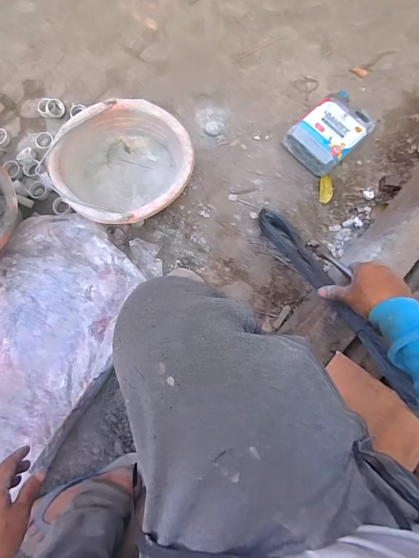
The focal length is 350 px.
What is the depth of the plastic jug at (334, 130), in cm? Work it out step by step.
Opposite edges: (297, 161), (353, 107)
Real span ≈ 17.2 cm
Span in pixels = sqrt((353 - 297)^2 + (161 - 107)^2) = 78 px
Depth = focal length * real span / span in pixels = 350 * 17.2 / 78 = 77.2 cm
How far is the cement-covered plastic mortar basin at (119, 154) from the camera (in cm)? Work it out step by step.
Opposite edges: (44, 161), (194, 161)
Real span ≈ 30.8 cm
Span in pixels = 194 - 44 = 150 px
Depth = focal length * real span / span in pixels = 350 * 30.8 / 150 = 71.9 cm
